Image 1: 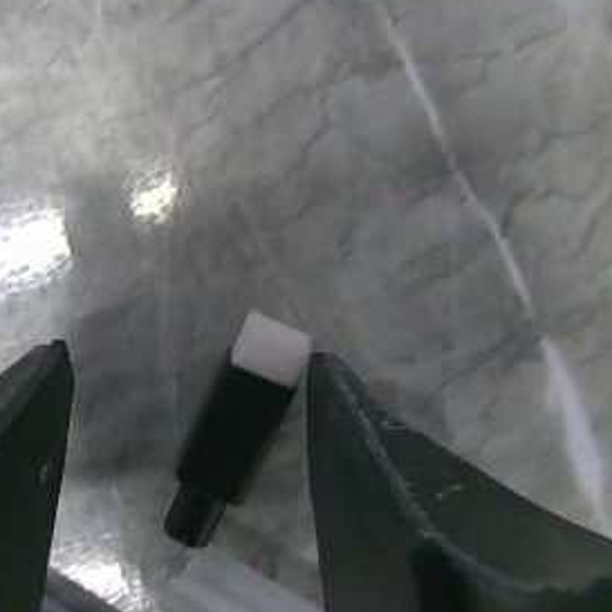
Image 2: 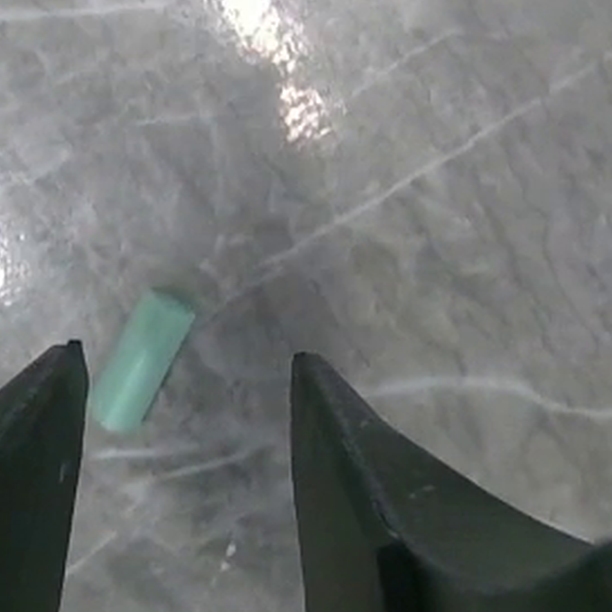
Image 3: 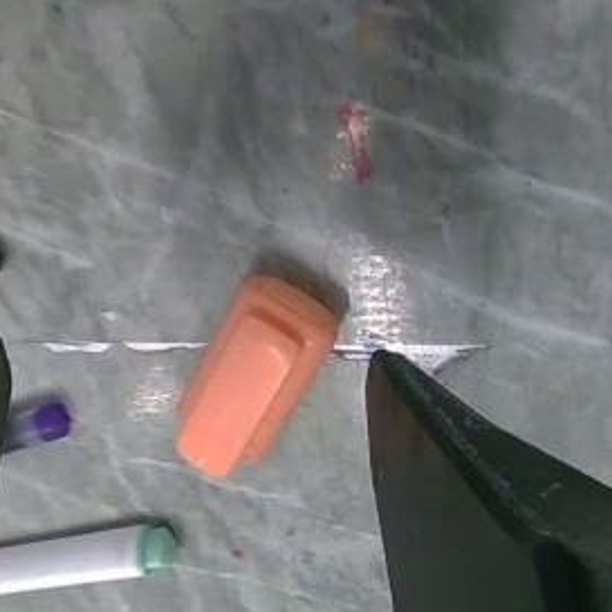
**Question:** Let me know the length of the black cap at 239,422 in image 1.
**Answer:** 42 mm

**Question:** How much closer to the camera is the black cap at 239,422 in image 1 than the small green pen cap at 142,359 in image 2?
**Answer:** 39 mm

